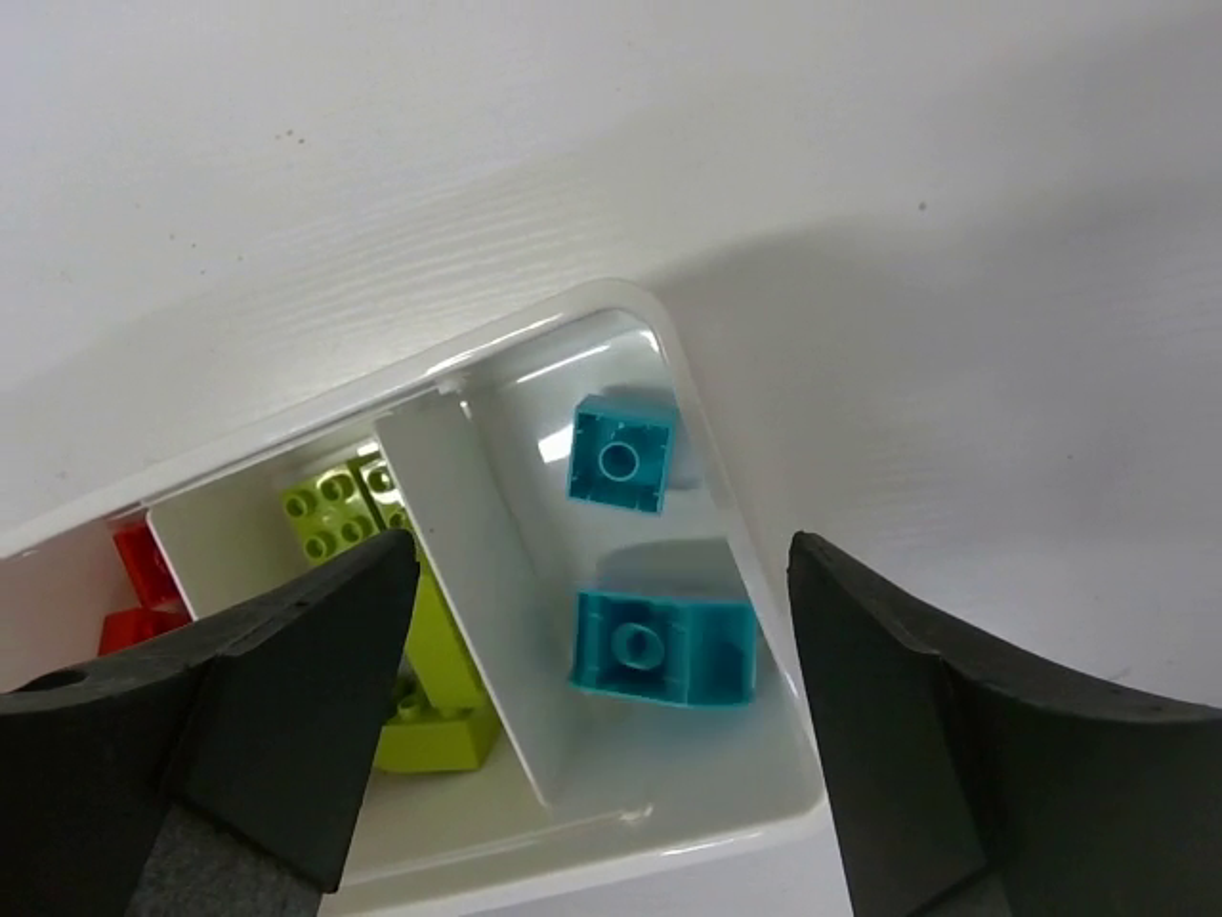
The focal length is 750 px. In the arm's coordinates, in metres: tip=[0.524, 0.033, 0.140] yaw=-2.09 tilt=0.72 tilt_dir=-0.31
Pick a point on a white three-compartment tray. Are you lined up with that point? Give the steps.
White three-compartment tray: at (596, 791)
Going straight down, the gripper lands at: (663, 467)
Gap right in the picture ≈ -0.015 m
Gap up in the picture ≈ -0.094 m
Picture right, in the arm's axes = (cos(yaw), sin(yaw)) = (cos(-2.09), sin(-2.09)) = (-0.496, -0.868)
Picture up, in the arm's axes = (-sin(yaw), cos(yaw)) = (0.868, -0.496)
Move = gap right · picture right + gap up · picture up = -0.015 · (-0.496, -0.868) + (-0.094) · (0.868, -0.496) = (-0.074, 0.060) m
Goal = tip + move = (0.524, 0.033) + (-0.074, 0.060) = (0.450, 0.093) m
Length of the move = √((-0.074)² + 0.060²) = 0.095 m
Lined up (within 0.02 m)? 0.095 ≥ 0.02, so no
